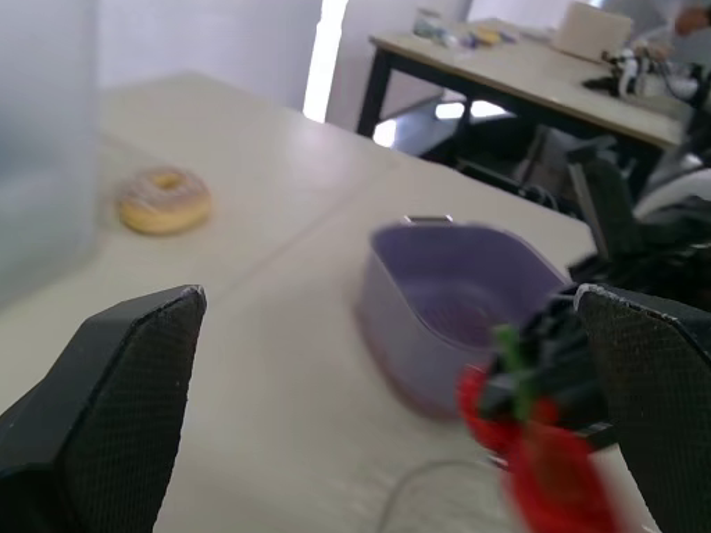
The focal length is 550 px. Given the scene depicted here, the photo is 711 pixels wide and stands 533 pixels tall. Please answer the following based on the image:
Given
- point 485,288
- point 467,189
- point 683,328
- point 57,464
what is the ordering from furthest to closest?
1. point 467,189
2. point 485,288
3. point 683,328
4. point 57,464

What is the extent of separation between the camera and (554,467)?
11.8 cm

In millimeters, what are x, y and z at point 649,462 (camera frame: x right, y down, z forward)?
(43, 29, 81)

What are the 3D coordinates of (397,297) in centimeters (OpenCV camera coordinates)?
(2.7, 2.0, 35.9)

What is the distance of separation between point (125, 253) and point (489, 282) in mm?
310

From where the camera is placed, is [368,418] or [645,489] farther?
[368,418]

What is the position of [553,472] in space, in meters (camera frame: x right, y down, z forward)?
(0.042, 0.044, 0.117)

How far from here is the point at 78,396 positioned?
0.199 ft

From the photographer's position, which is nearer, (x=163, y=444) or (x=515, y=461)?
(x=163, y=444)

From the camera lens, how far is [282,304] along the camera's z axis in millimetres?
438

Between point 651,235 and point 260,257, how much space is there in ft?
1.20

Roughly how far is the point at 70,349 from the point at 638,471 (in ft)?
0.28

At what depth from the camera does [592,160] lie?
0.545 feet

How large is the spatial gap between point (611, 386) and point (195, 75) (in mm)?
844

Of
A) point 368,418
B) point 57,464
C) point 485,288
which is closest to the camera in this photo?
point 57,464

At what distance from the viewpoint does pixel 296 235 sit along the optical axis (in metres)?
0.53

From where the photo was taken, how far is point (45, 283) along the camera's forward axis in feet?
1.30

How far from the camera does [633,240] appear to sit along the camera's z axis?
0.540 feet

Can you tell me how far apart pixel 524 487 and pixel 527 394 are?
2.0 centimetres

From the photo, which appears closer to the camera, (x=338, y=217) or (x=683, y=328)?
(x=683, y=328)

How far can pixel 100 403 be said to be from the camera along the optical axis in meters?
0.06

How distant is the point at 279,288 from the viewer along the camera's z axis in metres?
0.45

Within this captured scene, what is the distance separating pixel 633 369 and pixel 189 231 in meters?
0.45
